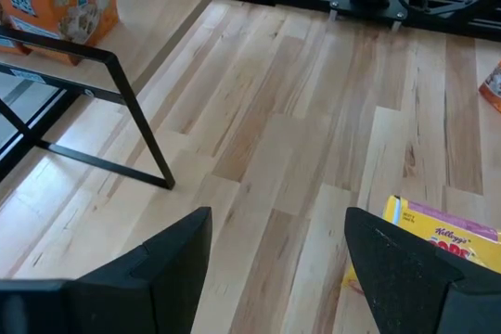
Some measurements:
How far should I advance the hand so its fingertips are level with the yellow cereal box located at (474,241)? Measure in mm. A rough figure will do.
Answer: The gripper's remaining advance to be level with the yellow cereal box located at (474,241) is 60 millimetres.
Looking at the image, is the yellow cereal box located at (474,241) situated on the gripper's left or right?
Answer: Relative to the end effector, the yellow cereal box located at (474,241) falls on the right.
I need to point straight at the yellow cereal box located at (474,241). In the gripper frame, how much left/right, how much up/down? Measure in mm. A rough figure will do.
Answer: The in-plane displacement from the gripper axis to the yellow cereal box located at (474,241) amounts to 124 millimetres right and 48 millimetres down.
